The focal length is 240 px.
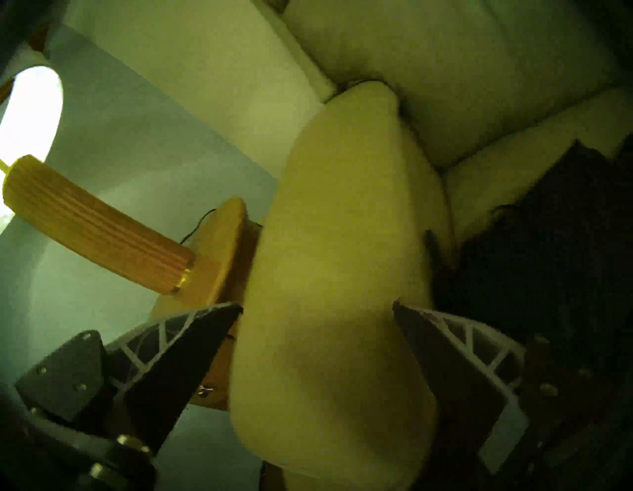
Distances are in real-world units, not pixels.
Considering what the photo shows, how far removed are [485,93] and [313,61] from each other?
0.937ft

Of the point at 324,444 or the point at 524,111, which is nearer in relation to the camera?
the point at 324,444

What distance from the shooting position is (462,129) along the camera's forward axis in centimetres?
32.0

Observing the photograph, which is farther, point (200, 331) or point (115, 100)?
point (115, 100)

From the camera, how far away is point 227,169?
115.1cm

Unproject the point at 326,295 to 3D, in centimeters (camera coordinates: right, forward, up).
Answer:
(0.9, 15.0, -3.4)

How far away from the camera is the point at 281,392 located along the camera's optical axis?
0.144 meters

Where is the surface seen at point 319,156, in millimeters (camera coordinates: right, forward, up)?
(6, 243, 86)

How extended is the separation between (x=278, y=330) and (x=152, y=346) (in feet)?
0.335

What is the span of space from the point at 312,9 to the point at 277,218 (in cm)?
32.8

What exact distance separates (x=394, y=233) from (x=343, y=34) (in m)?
0.320

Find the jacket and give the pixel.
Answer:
(548, 256)

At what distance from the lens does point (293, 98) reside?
3.115 feet

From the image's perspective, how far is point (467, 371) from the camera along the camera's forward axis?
0.204ft

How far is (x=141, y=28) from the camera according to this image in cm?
73.8

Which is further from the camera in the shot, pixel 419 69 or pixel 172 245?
pixel 172 245

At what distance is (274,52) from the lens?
80.4cm

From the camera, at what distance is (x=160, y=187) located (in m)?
0.894
